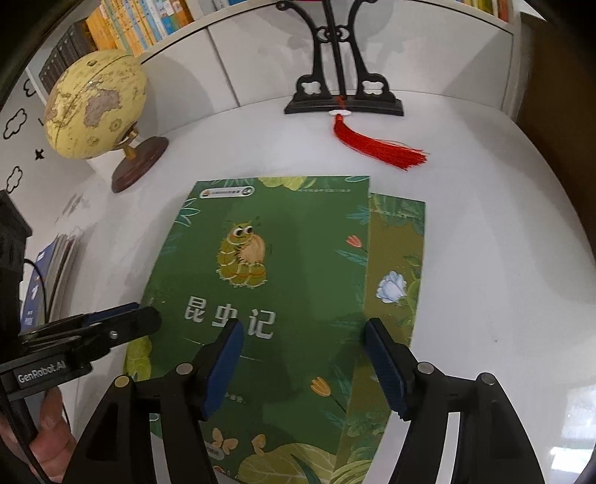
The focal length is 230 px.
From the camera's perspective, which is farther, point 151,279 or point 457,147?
point 457,147

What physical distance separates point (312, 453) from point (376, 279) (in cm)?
10.5

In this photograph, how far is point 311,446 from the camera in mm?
93

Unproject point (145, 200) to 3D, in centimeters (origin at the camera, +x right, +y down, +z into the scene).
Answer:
(-20.5, -8.4, 24.5)

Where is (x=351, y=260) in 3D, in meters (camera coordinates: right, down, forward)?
(0.031, -0.002, 0.138)

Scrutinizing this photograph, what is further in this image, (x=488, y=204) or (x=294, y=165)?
(x=294, y=165)

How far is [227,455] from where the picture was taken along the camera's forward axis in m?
0.094

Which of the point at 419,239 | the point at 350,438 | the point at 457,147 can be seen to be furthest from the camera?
the point at 457,147

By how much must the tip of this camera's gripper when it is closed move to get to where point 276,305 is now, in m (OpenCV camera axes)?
(-0.016, -0.012, 0.004)

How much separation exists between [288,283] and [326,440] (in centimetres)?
9.5

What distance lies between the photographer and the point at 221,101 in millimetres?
311

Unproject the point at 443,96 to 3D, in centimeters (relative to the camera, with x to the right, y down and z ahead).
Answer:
(23.0, -27.1, 24.3)

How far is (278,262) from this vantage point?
14.6cm

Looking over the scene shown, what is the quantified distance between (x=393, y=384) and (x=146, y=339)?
16.4 centimetres

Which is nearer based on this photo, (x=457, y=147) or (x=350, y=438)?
(x=350, y=438)

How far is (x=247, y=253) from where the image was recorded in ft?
0.506

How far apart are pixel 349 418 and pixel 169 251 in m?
0.179

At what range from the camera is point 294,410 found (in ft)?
0.342

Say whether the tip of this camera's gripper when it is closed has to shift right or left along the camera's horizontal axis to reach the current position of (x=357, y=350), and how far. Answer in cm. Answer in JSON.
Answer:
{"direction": "right", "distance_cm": 2.9}

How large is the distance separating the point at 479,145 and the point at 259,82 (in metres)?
0.333

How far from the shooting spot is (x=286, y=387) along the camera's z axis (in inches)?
4.37

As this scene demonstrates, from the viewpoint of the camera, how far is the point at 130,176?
0.916 feet

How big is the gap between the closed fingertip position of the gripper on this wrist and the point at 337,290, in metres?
0.029

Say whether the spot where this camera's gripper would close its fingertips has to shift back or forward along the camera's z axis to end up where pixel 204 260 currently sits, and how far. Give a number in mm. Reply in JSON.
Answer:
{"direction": "forward", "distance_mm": 30}

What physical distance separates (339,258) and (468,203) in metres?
0.126

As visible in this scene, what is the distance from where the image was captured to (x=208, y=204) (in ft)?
0.612

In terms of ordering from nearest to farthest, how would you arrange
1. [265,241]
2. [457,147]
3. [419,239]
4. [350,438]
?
[350,438]
[419,239]
[265,241]
[457,147]
